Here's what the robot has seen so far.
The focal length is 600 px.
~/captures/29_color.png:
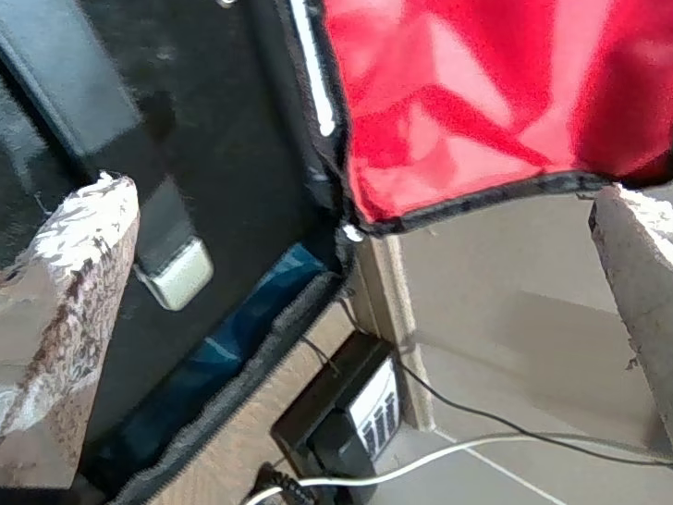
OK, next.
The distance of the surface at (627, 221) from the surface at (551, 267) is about 349 millimetres.
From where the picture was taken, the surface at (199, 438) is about 278 millimetres away.
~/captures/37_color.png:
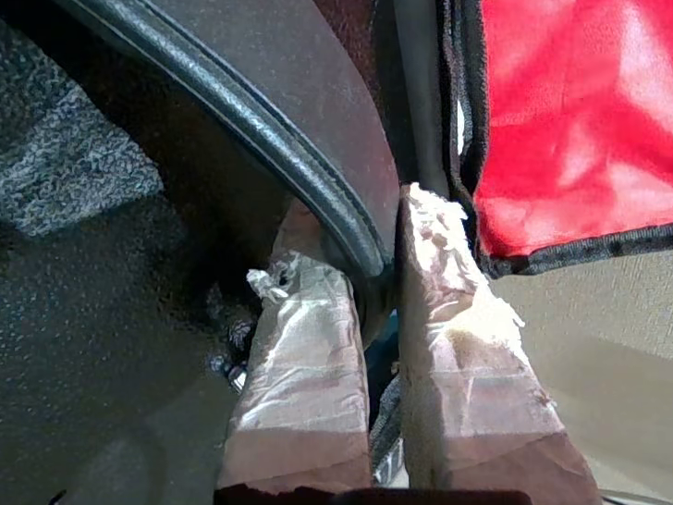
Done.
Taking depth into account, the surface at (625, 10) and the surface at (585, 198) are 74 millimetres apart.
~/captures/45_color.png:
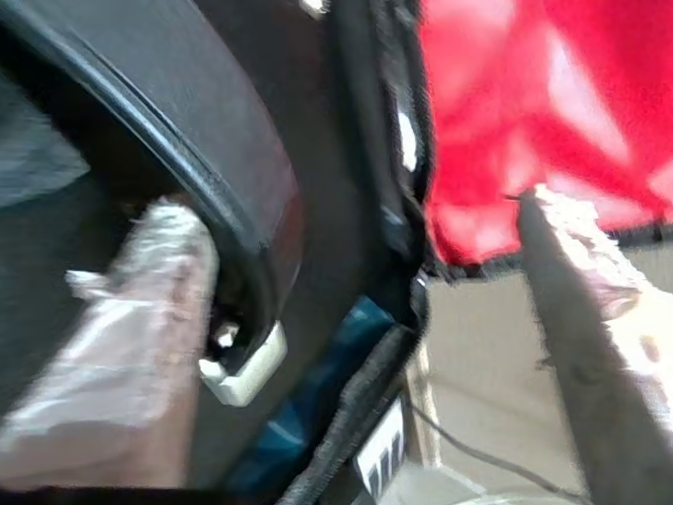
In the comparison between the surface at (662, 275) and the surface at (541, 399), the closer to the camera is the surface at (662, 275).
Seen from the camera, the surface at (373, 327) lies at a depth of 274 millimetres.
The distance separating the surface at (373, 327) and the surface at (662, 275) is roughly 173 millimetres.
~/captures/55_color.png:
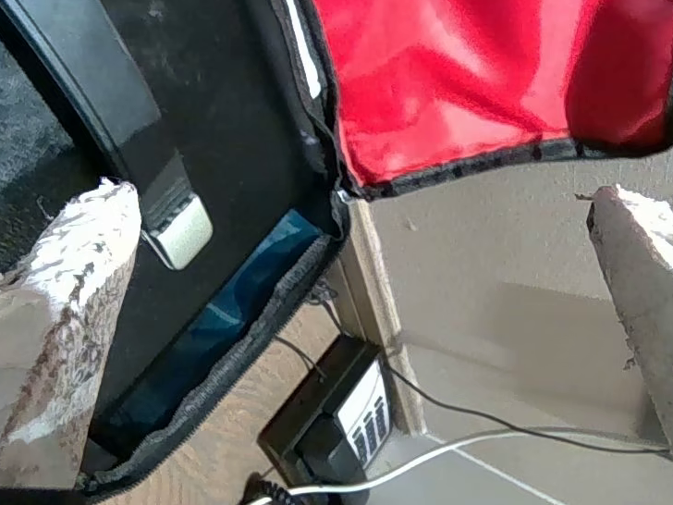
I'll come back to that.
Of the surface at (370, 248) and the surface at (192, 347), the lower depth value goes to the surface at (192, 347).
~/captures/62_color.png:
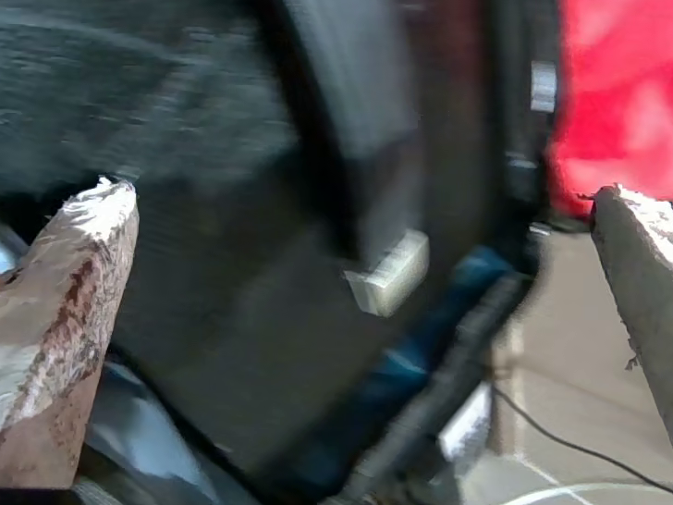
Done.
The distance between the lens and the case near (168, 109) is 132 millimetres.
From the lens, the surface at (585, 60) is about 238 millimetres away.
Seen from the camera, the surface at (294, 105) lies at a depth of 158 millimetres.
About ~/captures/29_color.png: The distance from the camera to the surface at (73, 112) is 186 millimetres.
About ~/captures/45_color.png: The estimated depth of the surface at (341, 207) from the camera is 233 millimetres.
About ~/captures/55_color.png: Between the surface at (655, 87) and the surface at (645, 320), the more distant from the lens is the surface at (655, 87).
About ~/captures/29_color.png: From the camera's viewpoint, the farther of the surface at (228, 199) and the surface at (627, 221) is the surface at (228, 199).
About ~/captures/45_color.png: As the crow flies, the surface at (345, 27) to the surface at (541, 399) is 405 millimetres.
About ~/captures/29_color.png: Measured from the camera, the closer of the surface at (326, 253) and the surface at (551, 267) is the surface at (326, 253).
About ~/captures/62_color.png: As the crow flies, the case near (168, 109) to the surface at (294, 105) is 37 millimetres.
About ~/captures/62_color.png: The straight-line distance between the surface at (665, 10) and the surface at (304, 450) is 215 millimetres.
